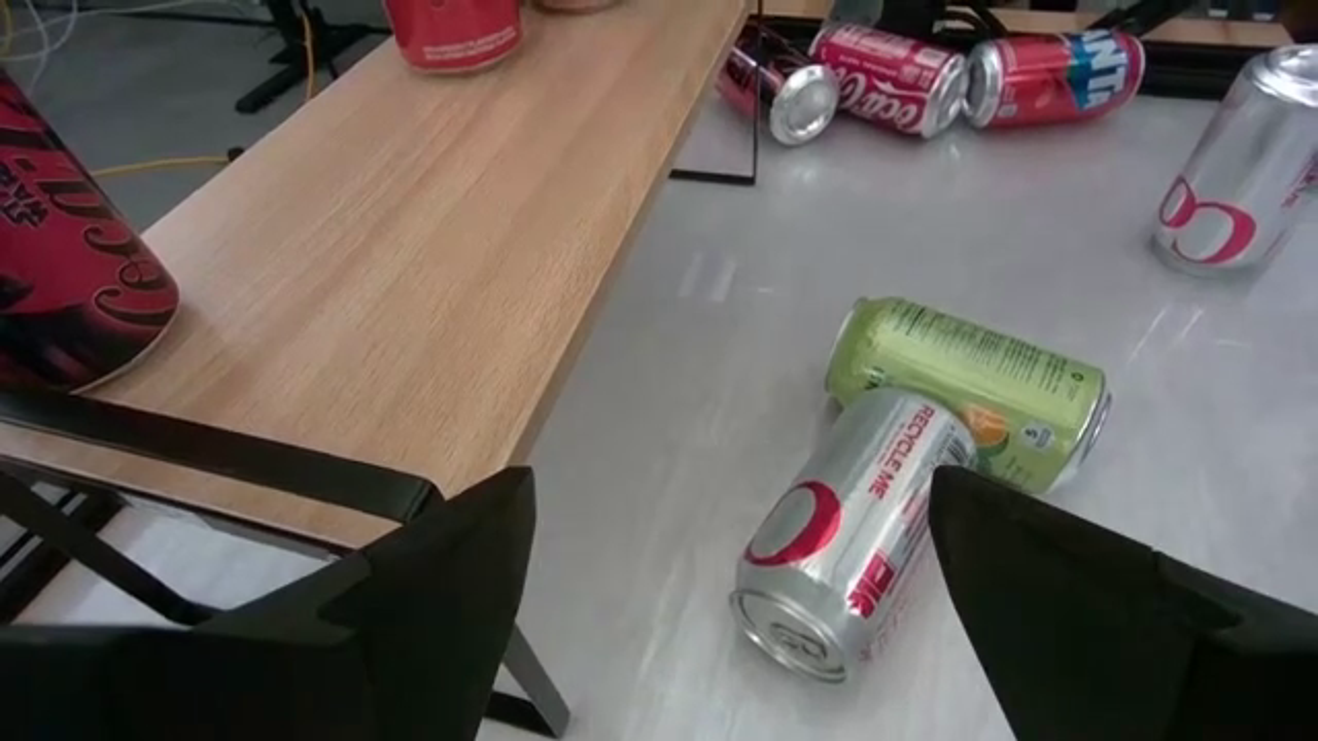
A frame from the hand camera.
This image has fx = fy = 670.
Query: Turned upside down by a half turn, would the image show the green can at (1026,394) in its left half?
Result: yes
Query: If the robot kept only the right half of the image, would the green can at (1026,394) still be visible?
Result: yes
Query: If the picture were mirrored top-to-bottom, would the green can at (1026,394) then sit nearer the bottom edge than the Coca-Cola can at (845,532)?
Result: yes
